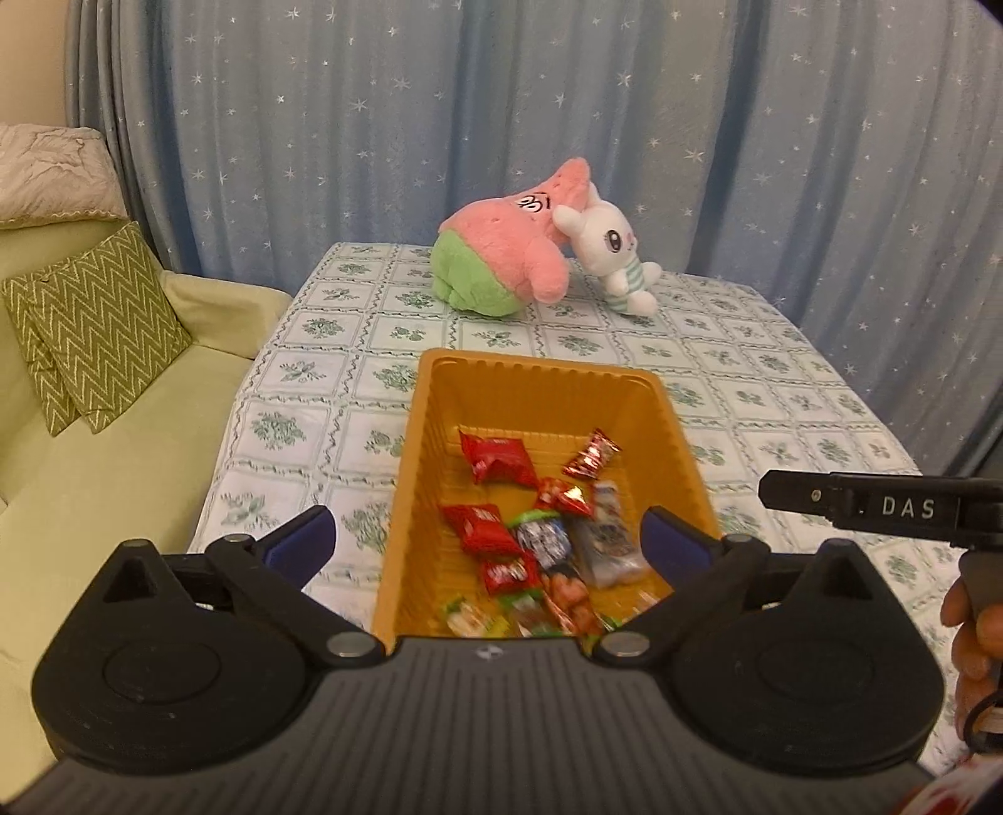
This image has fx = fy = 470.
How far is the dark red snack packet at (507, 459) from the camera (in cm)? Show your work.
Real size ≈ 5.1 cm
Edges: (465, 457), (531, 461)
Size in the image = √((531 − 465)² + (461 − 457)²) = 66 px
Depth = focal length × real size / size in the image = 470 × 5.1 / 66 = 36.3 cm
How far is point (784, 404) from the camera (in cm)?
49.1
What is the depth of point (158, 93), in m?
0.753
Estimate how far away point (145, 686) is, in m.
0.041
